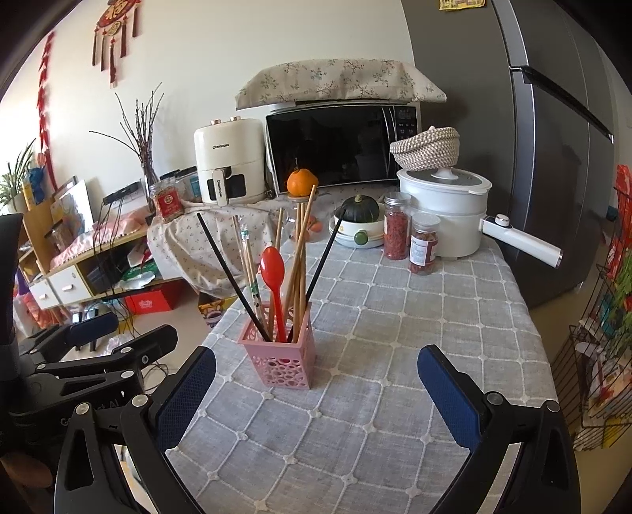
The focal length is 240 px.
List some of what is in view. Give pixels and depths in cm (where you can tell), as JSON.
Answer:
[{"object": "microwave", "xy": [336, 146], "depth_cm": 62.3}, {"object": "grey checked tablecloth", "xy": [375, 395], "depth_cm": 28.4}, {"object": "bowl", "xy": [347, 231], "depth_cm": 56.8}, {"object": "red plastic spoon", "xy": [273, 271], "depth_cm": 25.7}, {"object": "fridge", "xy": [553, 158]}, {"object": "pink perforated utensil holder", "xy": [283, 358], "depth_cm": 26.5}]

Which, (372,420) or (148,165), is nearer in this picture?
(372,420)

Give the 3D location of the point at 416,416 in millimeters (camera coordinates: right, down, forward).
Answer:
(121, 170, 248)

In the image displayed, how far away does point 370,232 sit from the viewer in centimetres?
54.3

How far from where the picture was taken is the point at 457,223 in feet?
1.45

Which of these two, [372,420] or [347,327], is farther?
[347,327]

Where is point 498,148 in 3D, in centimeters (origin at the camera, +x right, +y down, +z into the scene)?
(50.5, -36.4, 46.8)

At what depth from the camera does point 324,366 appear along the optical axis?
335mm

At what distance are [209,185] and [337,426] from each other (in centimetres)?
75.1

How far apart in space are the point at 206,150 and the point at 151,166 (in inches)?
15.62

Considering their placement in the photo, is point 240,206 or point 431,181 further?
point 240,206

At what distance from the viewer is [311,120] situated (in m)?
0.57

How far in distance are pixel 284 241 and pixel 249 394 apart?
466mm

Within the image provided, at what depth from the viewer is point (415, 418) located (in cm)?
24.5

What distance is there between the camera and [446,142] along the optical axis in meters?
0.41

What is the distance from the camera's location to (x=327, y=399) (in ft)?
0.95

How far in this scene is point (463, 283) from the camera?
43.5 cm

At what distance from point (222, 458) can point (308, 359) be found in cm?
17.6
